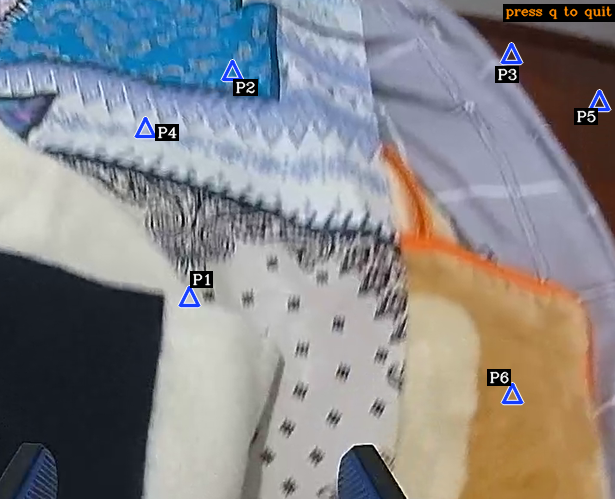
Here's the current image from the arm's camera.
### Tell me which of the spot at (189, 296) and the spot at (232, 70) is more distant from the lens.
spot at (232, 70)

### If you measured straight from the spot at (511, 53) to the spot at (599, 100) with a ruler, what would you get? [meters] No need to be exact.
0.30

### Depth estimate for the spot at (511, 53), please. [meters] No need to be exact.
1.50

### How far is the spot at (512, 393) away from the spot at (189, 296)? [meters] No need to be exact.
0.17

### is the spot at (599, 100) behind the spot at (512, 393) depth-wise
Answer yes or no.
Yes.

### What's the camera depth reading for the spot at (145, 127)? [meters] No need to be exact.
0.32

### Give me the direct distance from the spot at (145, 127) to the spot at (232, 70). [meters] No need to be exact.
0.10

